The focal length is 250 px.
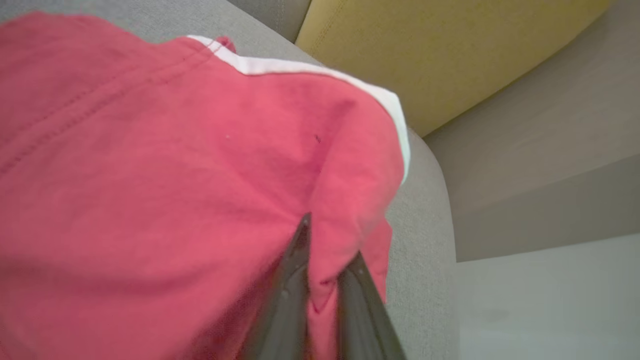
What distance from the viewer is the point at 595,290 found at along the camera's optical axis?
36.1cm

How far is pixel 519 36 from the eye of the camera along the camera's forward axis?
30.3cm

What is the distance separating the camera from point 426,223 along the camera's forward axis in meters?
0.31

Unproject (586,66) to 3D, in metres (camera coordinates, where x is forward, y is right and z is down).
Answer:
(0.310, 0.358, -0.180)

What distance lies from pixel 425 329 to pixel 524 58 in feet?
1.24

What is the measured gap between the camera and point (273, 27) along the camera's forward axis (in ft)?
1.34

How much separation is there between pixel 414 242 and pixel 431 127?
10.77 inches

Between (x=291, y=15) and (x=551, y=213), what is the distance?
0.52m

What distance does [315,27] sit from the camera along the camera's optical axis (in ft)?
1.22

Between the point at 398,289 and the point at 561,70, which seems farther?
the point at 561,70

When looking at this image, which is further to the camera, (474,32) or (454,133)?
(454,133)

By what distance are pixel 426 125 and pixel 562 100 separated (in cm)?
19.0

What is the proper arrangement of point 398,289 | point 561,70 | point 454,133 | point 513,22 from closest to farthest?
point 398,289 → point 513,22 → point 561,70 → point 454,133

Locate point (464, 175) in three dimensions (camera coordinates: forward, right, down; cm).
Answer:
(41.8, 24.6, -4.1)

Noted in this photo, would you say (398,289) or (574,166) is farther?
(574,166)

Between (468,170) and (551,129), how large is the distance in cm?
12.0

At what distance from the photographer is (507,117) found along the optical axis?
384mm

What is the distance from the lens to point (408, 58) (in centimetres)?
35.2

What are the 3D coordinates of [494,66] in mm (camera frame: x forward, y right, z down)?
(343, 248, -190)

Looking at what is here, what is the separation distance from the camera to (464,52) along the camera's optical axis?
33.2 centimetres

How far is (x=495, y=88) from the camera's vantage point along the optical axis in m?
0.37

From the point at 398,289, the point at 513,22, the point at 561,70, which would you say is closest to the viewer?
the point at 398,289

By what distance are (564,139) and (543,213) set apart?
109 mm
